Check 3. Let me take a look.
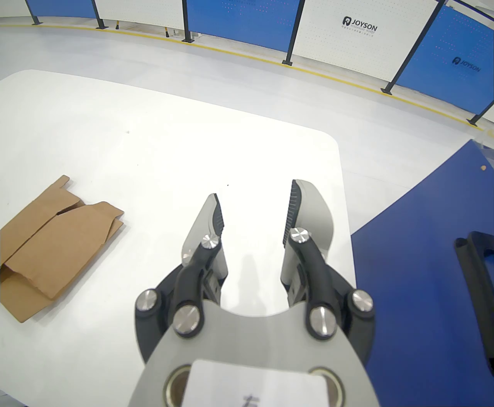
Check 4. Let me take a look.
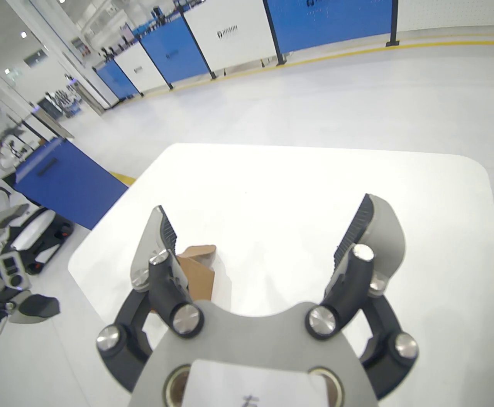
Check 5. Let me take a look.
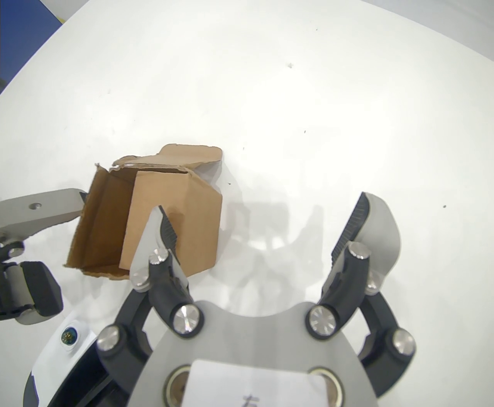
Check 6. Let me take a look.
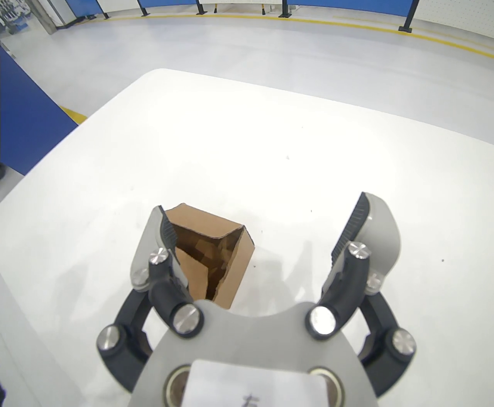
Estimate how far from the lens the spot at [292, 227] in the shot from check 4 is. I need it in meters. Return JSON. {"estimate_m": 0.39}
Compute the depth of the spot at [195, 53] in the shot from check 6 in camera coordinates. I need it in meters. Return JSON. {"estimate_m": 2.11}
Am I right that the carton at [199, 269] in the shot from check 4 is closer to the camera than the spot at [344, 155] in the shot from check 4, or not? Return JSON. {"estimate": true}
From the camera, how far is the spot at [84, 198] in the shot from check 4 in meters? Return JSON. {"estimate_m": 1.24}
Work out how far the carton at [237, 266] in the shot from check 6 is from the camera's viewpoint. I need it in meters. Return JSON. {"estimate_m": 0.21}
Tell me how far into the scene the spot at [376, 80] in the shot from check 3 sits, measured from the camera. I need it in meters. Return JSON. {"estimate_m": 2.52}
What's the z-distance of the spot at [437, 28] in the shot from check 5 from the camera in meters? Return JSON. {"estimate_m": 0.26}
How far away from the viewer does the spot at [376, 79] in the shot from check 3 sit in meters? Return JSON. {"estimate_m": 2.52}
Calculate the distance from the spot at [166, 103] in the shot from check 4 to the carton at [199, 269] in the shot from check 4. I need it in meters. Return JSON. {"estimate_m": 4.39}
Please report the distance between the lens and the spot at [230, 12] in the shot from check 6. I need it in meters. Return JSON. {"estimate_m": 2.72}
